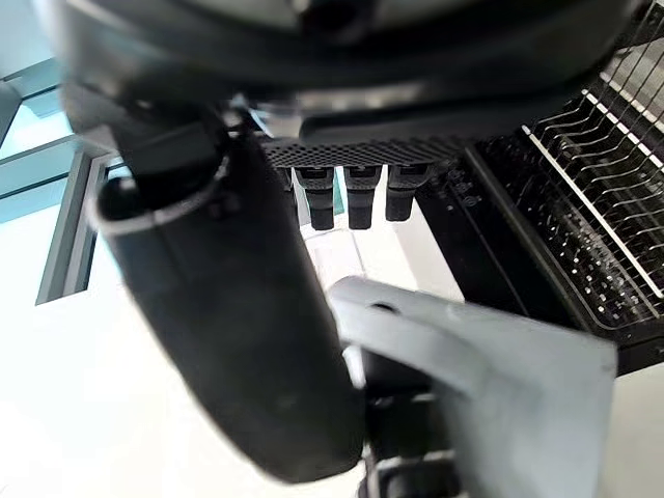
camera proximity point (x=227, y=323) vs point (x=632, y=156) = point (x=227, y=323)
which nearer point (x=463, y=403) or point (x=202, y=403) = point (x=202, y=403)
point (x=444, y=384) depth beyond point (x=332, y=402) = 2.3 centimetres
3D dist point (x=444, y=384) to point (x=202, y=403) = 6.6 centimetres
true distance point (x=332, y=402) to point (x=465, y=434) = 4.6 centimetres
